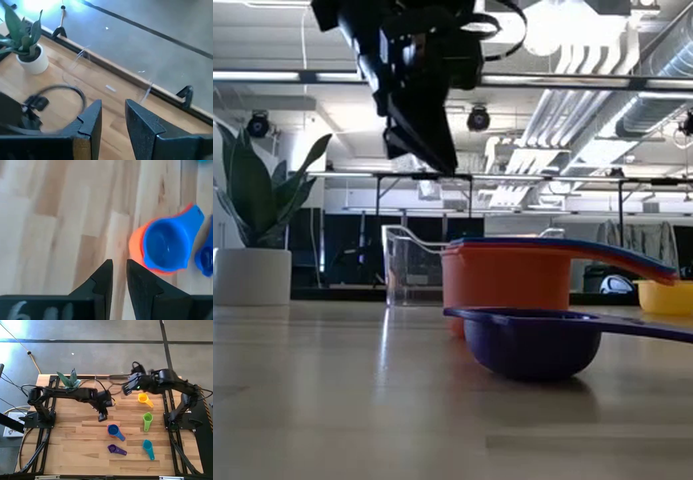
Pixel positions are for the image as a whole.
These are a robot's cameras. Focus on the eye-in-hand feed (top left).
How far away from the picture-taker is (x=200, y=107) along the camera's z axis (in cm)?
139.8

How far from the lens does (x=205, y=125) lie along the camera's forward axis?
493 mm

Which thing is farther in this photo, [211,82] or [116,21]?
[116,21]

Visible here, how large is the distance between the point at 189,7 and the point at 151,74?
1.336 metres

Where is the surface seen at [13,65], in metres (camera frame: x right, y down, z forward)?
(-0.380, -0.059, 0.574)

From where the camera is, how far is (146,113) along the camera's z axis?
8.0 centimetres

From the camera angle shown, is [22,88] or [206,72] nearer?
[22,88]

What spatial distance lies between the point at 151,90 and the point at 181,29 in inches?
68.02

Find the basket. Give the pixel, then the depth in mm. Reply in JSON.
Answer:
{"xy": [112, 75], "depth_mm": 573}

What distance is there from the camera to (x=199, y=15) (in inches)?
80.34

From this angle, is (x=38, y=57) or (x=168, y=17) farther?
(x=168, y=17)

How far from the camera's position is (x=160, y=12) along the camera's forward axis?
205.6 cm

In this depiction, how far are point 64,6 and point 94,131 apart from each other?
7.722ft

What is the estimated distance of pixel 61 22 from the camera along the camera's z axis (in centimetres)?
191.6

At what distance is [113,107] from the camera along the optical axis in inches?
20.14

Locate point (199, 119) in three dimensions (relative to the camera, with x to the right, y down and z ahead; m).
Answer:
(0.318, 0.135, 0.501)

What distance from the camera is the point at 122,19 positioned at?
1.974 metres

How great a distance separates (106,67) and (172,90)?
3.678ft
